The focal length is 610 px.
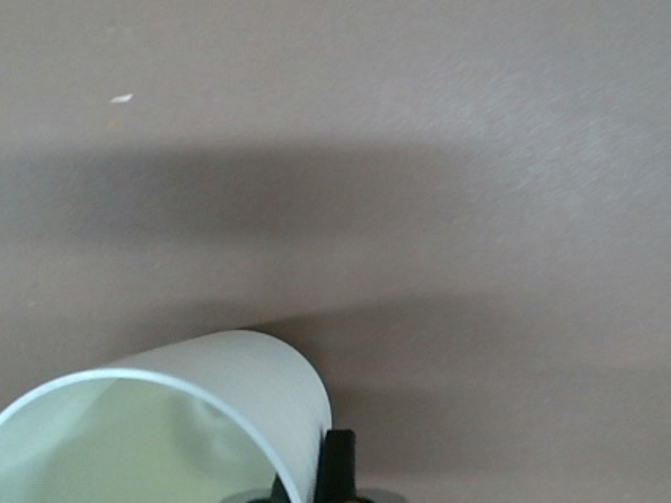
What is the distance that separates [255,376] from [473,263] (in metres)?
0.077

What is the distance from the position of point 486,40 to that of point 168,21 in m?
0.097

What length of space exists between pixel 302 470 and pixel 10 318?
0.126m

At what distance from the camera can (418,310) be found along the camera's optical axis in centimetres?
19.1

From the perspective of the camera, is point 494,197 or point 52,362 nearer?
point 494,197

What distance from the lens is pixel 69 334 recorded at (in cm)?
20.3

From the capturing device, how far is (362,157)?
7.34 inches

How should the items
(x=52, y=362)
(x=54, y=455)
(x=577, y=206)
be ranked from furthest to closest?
(x=52, y=362) > (x=577, y=206) > (x=54, y=455)

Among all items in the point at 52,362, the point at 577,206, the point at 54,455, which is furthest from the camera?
the point at 52,362

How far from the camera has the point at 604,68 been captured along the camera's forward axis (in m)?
0.176

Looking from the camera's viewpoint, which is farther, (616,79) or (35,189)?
(35,189)

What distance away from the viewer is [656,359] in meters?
0.186

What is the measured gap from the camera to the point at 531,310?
7.38 inches

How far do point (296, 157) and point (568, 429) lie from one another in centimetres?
12.2

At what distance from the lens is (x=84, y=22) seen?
0.189 m

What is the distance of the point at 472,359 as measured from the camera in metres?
0.191

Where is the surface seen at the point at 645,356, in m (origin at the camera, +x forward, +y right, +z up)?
(0.186, 0.097, -0.033)

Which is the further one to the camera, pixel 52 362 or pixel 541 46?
pixel 52 362

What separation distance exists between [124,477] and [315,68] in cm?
13.5

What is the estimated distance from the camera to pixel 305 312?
0.194 metres

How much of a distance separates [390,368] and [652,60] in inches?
4.83

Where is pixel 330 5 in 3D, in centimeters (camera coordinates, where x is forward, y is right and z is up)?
(18.2, -0.1, 7.4)

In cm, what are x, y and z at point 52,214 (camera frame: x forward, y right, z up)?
(19.8, -9.1, 1.2)
